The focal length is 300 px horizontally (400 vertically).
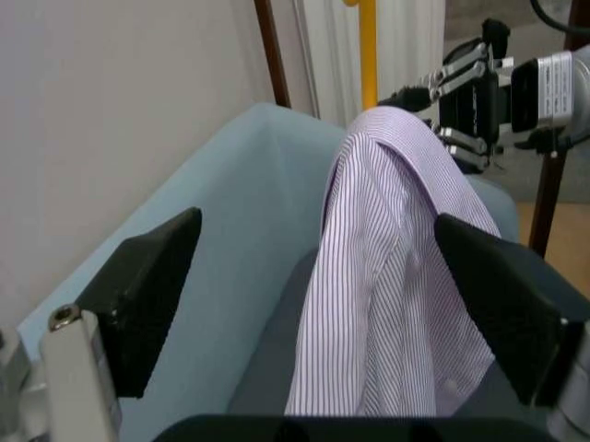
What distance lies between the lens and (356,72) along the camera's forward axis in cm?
122.4

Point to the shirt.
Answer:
(397, 275)

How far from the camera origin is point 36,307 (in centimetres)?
47.6

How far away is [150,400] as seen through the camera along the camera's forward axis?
1.829ft

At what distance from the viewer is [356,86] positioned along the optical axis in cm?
125.3
